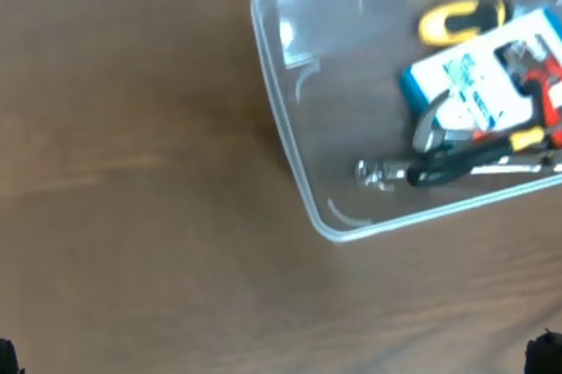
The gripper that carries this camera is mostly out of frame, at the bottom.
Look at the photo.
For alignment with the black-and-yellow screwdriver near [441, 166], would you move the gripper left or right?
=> right
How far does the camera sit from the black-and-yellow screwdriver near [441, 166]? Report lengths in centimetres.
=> 37.4 centimeters
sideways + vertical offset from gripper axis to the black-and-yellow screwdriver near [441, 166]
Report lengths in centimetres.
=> right: 12.0 centimeters, down: 8.2 centimeters
